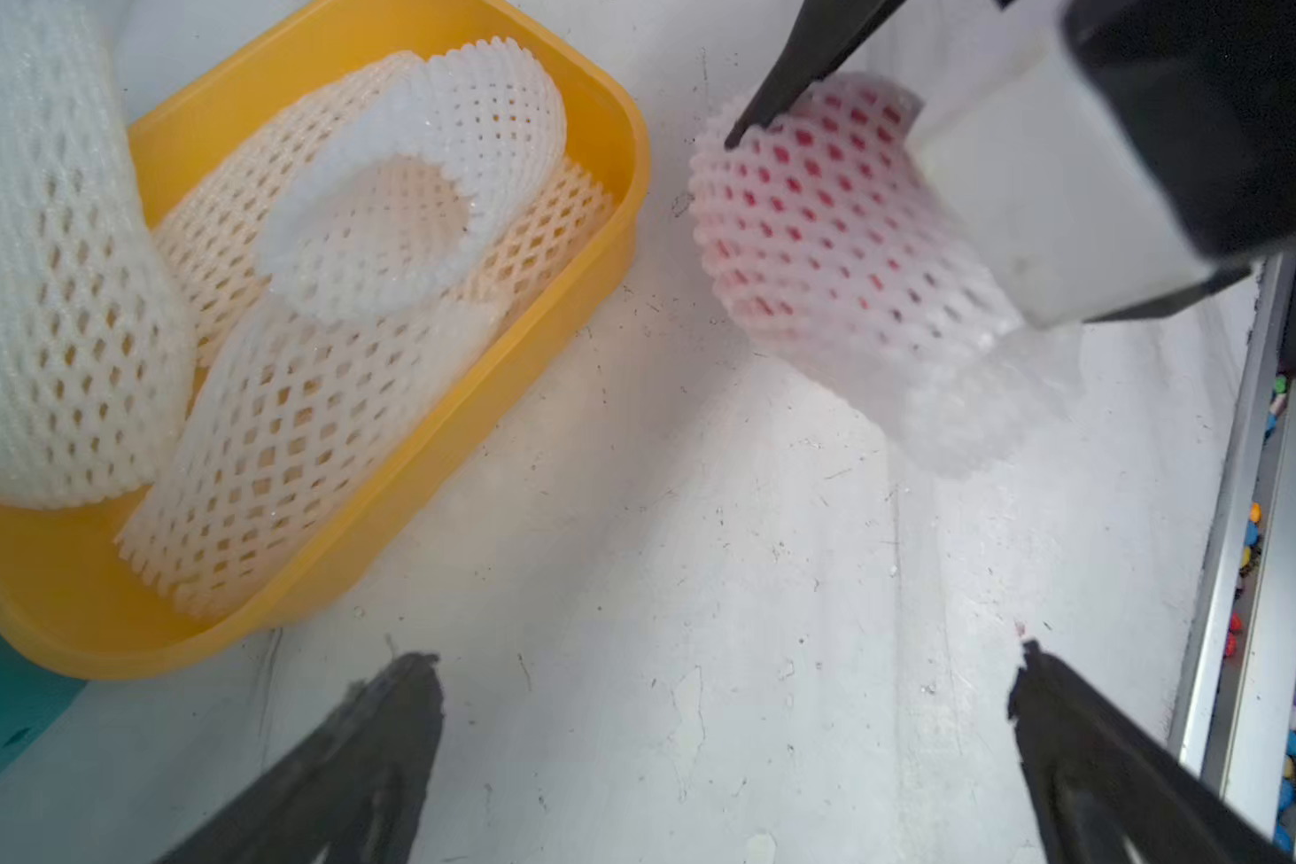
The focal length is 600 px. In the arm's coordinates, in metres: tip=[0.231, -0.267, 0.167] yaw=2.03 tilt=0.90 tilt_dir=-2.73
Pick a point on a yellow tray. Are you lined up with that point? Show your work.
Yellow tray: at (39, 570)
Spot straight below the gripper: (717, 662)
Error right in the image ~ -0.202 m
Error up in the image ~ 0.025 m
Image right, in the arm's axes = (cos(yaw), sin(yaw)) = (cos(2.03), sin(2.03)) = (-0.443, 0.896)
Image up, in the arm's axes = (-sin(yaw), cos(yaw)) = (-0.896, -0.443)
Move = error right * image right + error up * image up = -0.202 * (-0.443, 0.896) + 0.025 * (-0.896, -0.443) = (0.067, -0.192) m
Target = tip + move = (0.231, -0.267) + (0.067, -0.192) = (0.298, -0.459) m
Length of the move = sqrt(0.067**2 + (-0.192)**2) = 0.203 m
Lined up (within 0.02 m)? 0.203 >= 0.02, so no
